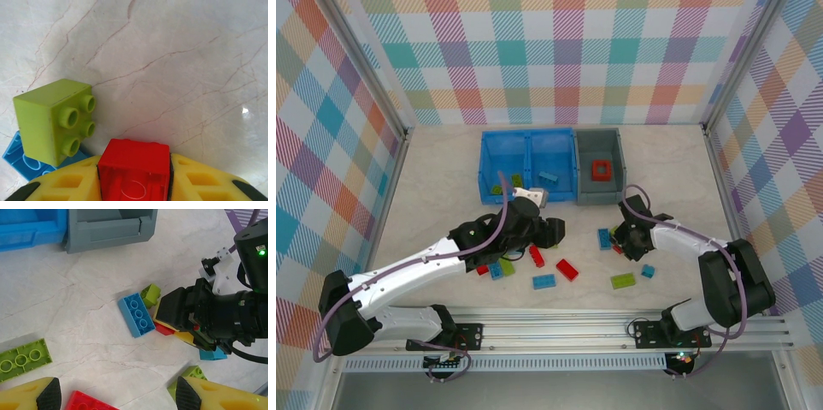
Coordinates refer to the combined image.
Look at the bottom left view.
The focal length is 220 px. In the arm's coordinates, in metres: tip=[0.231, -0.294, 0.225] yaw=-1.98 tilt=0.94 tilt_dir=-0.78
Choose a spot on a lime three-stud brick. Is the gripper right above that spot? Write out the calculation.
Lime three-stud brick: pixel (19, 359)
Going straight down, the gripper lands at: (42, 395)
Gap right in the image ~ -0.033 m
Gap up in the image ~ 0.037 m
Image right, in the arm's axes = (cos(yaw), sin(yaw)) = (cos(-1.98), sin(-1.98)) = (-0.398, -0.917)
Image up, in the arm's axes = (-sin(yaw), cos(yaw)) = (0.917, -0.398)
Move = gap right * image right + gap up * image up = -0.033 * (-0.398, -0.917) + 0.037 * (0.917, -0.398) = (0.047, 0.016) m
Target = tip + move = (0.231, -0.294) + (0.047, 0.016) = (0.278, -0.278) m
Distance to move = sqrt(0.047**2 + 0.016**2) = 0.050 m
Lined up (within 0.02 m)? 0.050 >= 0.02, so no
